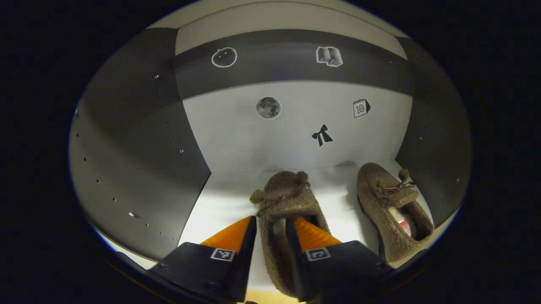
Is pixel x=254, y=68 farther from the camera than pixel x=217, y=236? Write 1 for yes and 0 for no.
1

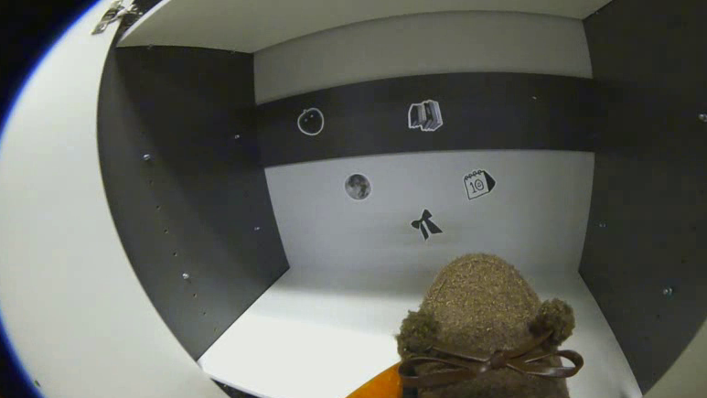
Is the brown fuzzy shoe at x=485, y=319 farther from the camera than pixel x=188, y=326? Write 1 for yes and 0 for no.
0

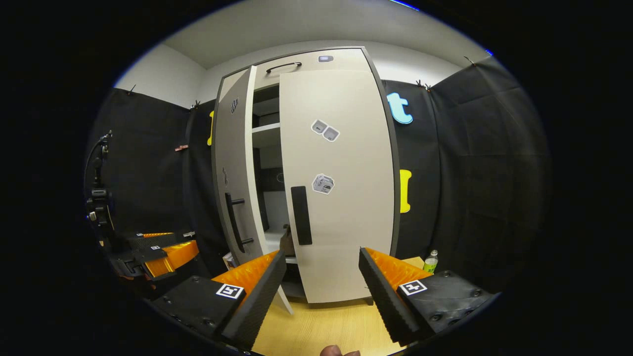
Is the shoe cabinet at x=341, y=198 farther from the camera than the green-labelled bottle at x=430, y=260? Write 1 for yes and 0 for no.
0

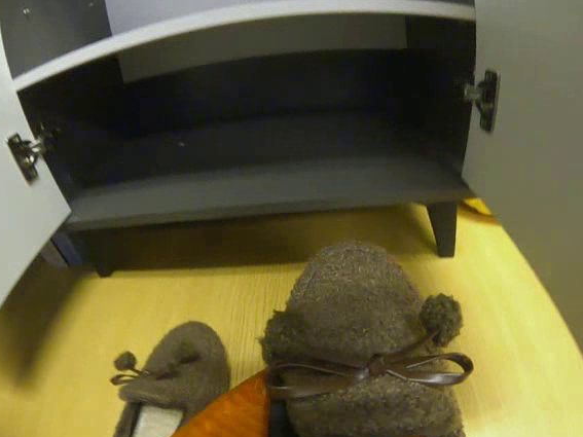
Is the shoe cabinet at x=246, y=190 farther from the camera than pixel x=534, y=38? Write 1 for yes and 0 for no.
1

